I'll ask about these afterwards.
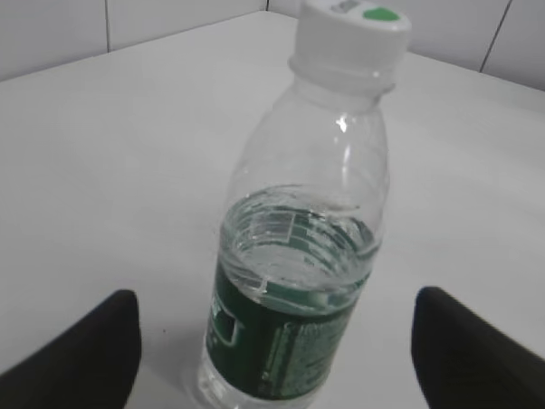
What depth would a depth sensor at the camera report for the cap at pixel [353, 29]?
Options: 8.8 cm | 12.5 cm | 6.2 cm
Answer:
12.5 cm
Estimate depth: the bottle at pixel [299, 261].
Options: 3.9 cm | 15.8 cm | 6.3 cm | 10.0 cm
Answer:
15.8 cm
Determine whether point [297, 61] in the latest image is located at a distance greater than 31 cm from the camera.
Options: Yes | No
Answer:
No
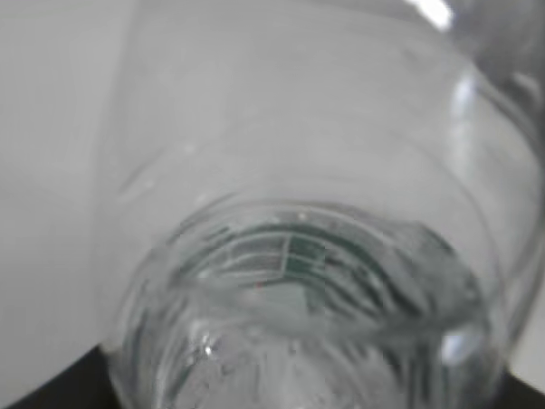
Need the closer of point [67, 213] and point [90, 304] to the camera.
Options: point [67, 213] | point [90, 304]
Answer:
point [90, 304]
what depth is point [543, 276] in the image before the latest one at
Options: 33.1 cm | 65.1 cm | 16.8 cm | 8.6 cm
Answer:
33.1 cm
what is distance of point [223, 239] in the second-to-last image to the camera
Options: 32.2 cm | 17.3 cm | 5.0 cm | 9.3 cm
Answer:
17.3 cm
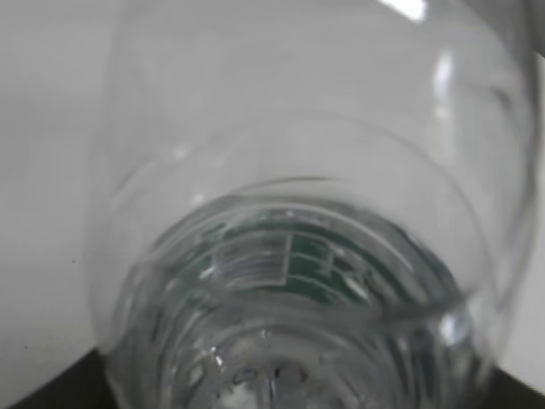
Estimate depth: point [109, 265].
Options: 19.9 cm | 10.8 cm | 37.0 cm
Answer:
19.9 cm
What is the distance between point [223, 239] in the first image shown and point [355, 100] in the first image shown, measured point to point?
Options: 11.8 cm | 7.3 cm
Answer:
7.3 cm
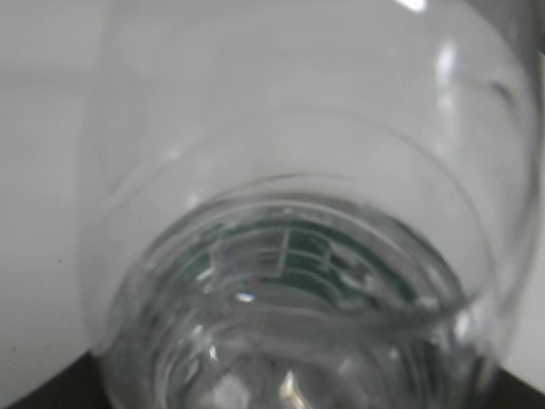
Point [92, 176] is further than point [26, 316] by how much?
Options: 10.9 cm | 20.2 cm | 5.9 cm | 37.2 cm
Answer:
5.9 cm
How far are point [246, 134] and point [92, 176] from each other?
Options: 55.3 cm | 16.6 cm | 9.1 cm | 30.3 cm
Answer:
9.1 cm
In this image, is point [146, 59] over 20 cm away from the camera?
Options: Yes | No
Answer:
Yes
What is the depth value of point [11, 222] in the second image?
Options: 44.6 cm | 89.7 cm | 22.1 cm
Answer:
22.1 cm
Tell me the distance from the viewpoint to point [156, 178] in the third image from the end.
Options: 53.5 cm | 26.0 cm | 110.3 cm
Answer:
26.0 cm
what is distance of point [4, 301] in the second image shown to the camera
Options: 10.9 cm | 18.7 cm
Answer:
18.7 cm
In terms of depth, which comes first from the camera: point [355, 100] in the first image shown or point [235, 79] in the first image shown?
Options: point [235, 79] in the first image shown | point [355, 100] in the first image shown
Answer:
point [355, 100] in the first image shown
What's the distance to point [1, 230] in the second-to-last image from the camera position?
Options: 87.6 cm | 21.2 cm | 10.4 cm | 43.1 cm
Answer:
21.2 cm
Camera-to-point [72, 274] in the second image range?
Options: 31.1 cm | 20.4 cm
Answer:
20.4 cm
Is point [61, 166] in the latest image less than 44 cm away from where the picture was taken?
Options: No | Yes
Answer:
Yes
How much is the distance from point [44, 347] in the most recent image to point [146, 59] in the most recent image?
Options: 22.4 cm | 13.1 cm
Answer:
22.4 cm
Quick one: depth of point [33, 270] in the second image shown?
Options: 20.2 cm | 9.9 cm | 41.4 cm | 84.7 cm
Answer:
20.2 cm
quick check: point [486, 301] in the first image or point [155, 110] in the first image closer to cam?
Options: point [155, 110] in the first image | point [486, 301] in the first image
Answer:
point [486, 301] in the first image
